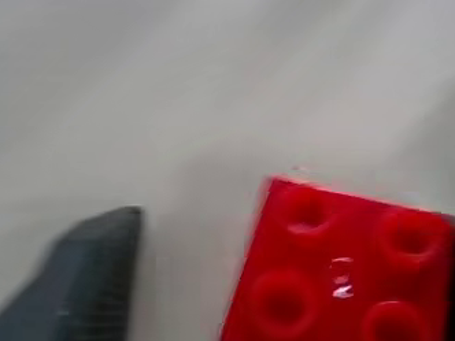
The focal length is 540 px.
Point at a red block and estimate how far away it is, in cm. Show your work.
Pixel: (333, 329)
Endpoints: (238, 280), (444, 329)
Size in pixels = √((444 - 238)² + (329 - 280)²) = 212 px
Physical size ≈ 3.3 cm
Distance = focal length · physical size / size in pixels = 540 · 3.3 / 212 = 8.4 cm
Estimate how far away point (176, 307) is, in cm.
9.9
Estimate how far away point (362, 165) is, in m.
0.115
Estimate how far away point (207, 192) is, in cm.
11.3
